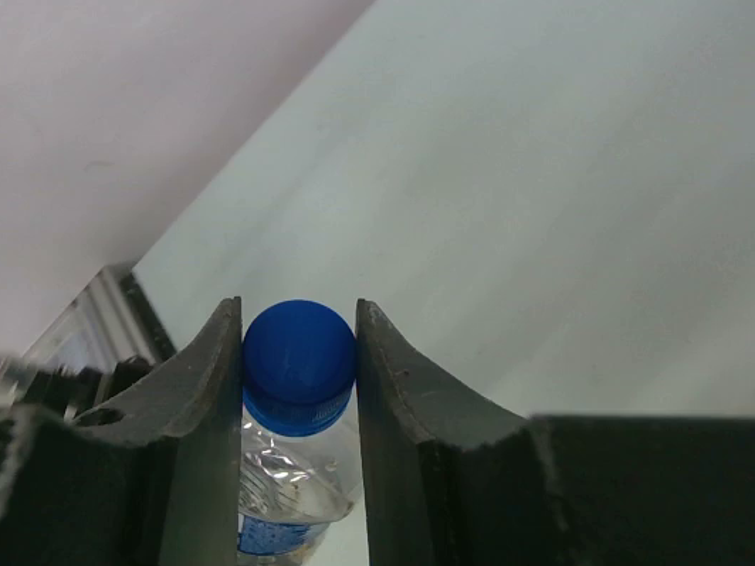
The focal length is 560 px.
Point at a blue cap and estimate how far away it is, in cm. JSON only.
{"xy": [300, 343], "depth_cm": 13.6}
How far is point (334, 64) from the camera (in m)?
0.787
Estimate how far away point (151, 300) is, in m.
0.755
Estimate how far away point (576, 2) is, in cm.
59.7
